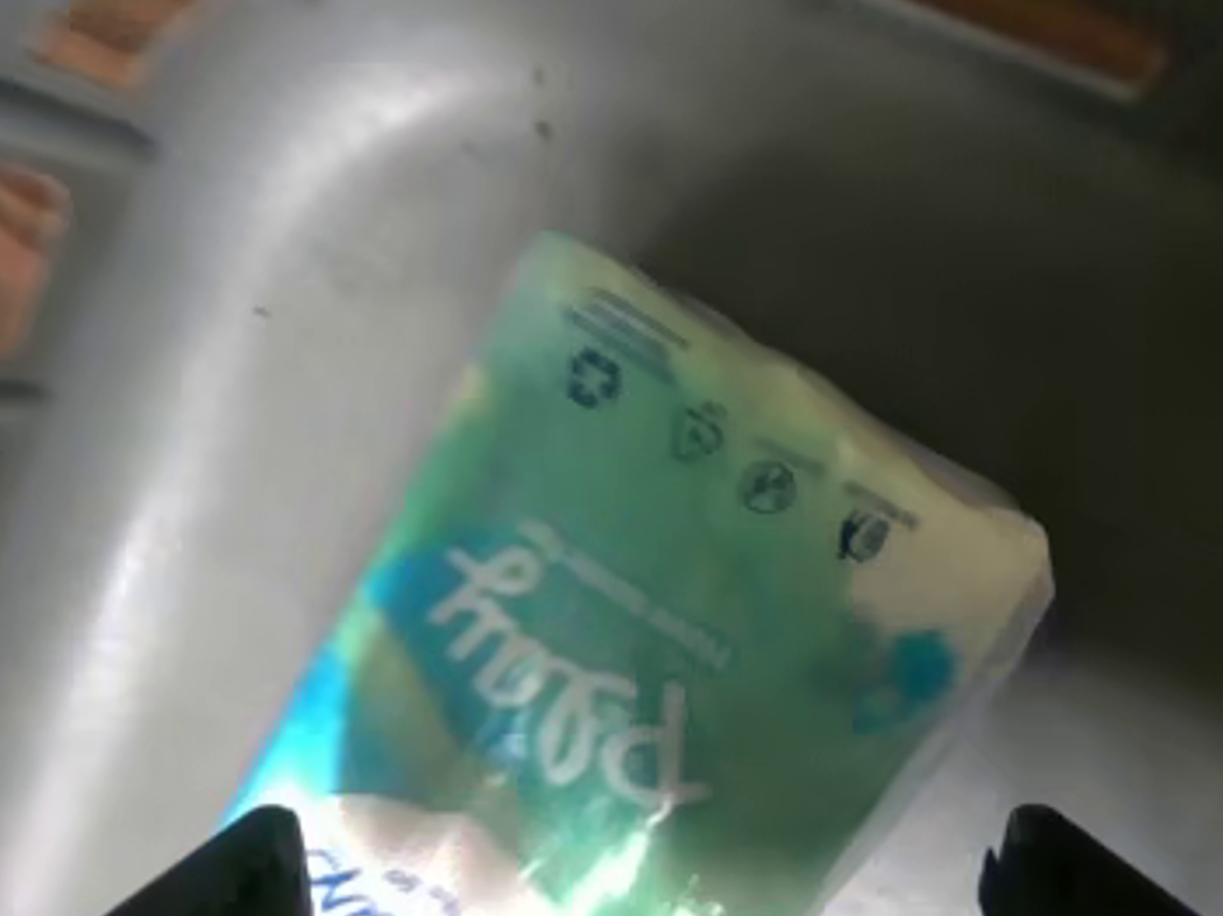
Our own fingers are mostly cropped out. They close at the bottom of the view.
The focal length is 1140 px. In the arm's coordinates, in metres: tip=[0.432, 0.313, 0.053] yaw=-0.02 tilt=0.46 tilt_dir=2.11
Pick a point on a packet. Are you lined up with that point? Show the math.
Packet: pixel (693, 603)
Where the gripper would land: (628, 872)
Gap right in the picture ≈ 0.006 m
Gap up in the picture ≈ 0.023 m
Picture right, in the arm's axes = (cos(yaw), sin(yaw)) = (cos(-0.02), sin(-0.02)) = (1.000, -0.020)
Picture up, in the arm's axes = (-sin(yaw), cos(yaw)) = (0.020, 1.000)
Move = gap right × picture right + gap up × picture up = 0.006 × (1.000, -0.020) + 0.023 × (0.020, 1.000) = (0.006, 0.023) m
New position = tip + move = (0.432, 0.313) + (0.006, 0.023) = (0.438, 0.336) m
Length of the move = √(0.006² + 0.023²) = 0.024 m
Lined up (within 0.02 m)? 0.024 ≥ 0.02, so no
